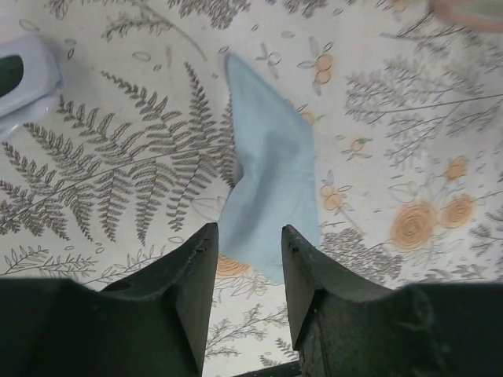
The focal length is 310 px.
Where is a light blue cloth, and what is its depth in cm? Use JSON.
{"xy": [271, 189], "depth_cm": 20.2}
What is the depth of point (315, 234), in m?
0.221
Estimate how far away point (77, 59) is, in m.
0.154
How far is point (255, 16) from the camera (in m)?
0.167
